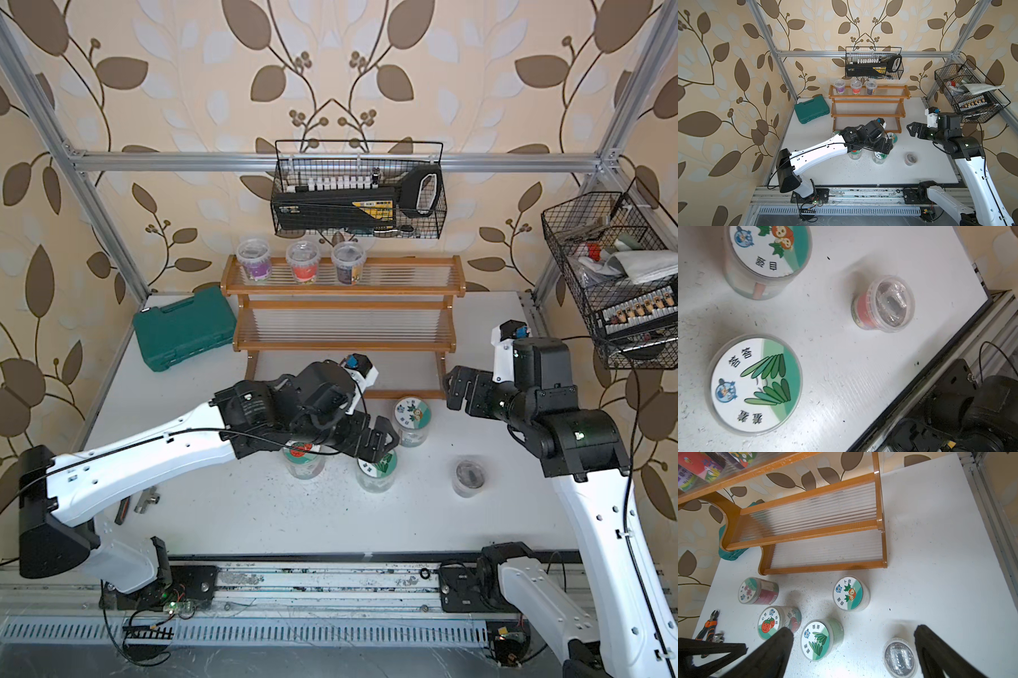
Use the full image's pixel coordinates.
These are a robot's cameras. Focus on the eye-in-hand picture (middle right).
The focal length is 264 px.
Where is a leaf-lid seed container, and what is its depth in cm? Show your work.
Pixel: (755, 385)
Edges: (709, 384), (802, 384)
Apparent span = 802 - 709 = 93 px
Real span ~ 7.7 cm
Distance from the camera = focal length * real span / apparent span = 264 * 7.7 / 93 = 21.9 cm
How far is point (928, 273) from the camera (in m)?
0.453
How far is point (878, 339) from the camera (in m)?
0.391
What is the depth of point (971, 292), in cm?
49.6
